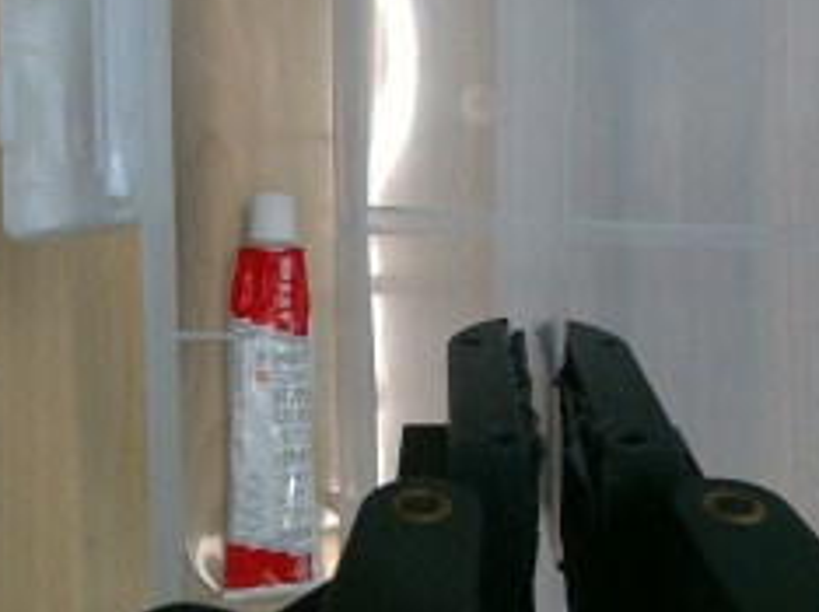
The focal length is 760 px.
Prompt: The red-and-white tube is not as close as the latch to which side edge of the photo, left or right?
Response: left

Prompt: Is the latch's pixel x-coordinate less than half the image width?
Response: yes

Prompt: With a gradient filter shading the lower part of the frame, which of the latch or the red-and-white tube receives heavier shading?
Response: the red-and-white tube

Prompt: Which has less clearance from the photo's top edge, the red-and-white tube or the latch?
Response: the latch

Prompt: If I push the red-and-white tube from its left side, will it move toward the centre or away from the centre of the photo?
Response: toward the centre

